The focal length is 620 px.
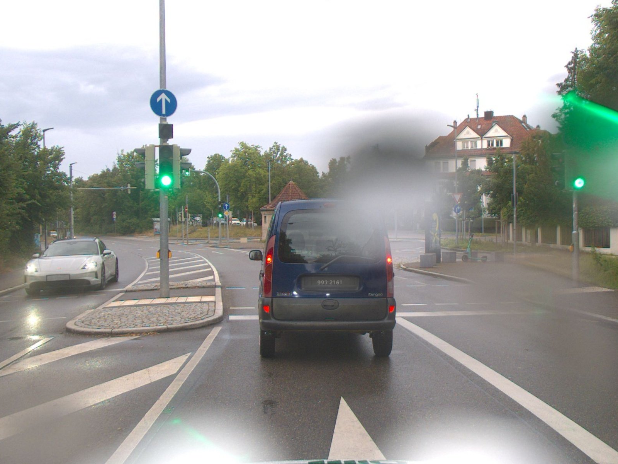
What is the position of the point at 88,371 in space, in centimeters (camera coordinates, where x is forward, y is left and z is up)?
(703, 245, -148)

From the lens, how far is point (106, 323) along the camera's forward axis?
993cm

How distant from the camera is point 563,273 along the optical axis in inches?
685

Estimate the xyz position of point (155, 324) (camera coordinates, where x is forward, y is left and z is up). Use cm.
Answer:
(949, 231, -133)

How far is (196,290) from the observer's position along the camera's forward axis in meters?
15.5

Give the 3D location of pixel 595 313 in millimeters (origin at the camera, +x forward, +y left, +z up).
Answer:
(10500, -4882, -1322)

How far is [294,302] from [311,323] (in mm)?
297

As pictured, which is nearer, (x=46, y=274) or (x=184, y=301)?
(x=184, y=301)

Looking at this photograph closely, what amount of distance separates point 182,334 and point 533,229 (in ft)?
135

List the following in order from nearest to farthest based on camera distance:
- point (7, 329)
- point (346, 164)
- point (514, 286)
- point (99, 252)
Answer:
point (7, 329) → point (514, 286) → point (99, 252) → point (346, 164)

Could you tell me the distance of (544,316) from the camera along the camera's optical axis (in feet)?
35.8

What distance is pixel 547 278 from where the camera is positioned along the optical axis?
16966 millimetres

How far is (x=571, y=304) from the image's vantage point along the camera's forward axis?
11746 millimetres

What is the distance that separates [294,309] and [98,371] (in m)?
2.29

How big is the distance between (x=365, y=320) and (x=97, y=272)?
11647mm

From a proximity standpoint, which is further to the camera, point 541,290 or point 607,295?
point 541,290

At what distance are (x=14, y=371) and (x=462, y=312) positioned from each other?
7.44 m

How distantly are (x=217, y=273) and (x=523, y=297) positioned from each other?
11.4 metres

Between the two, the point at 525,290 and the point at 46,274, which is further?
the point at 46,274

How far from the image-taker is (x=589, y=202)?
3811 cm

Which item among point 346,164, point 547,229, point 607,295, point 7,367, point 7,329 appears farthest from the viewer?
point 346,164

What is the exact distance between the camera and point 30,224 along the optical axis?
130 feet

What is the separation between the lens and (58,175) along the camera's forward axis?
38928 mm
